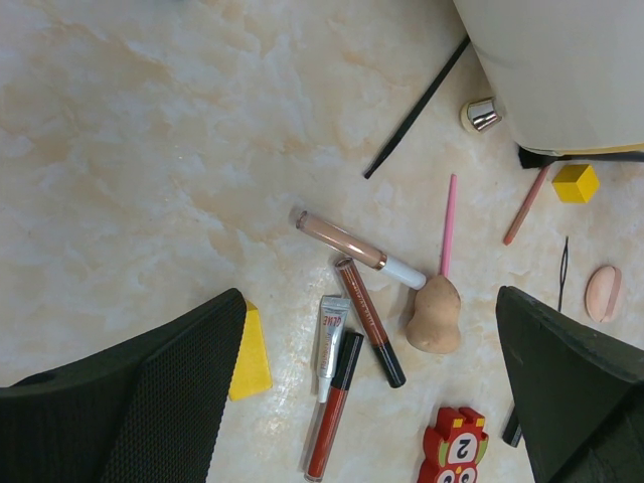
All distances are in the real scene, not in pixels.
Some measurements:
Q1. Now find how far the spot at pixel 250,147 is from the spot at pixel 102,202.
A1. 8.4 cm or so.

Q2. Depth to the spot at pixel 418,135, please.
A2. About 31.1 cm from the camera.

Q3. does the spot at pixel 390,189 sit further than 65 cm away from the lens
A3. No.

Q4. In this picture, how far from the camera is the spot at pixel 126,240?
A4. The depth is 24.5 cm.

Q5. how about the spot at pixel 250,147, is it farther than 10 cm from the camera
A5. Yes.

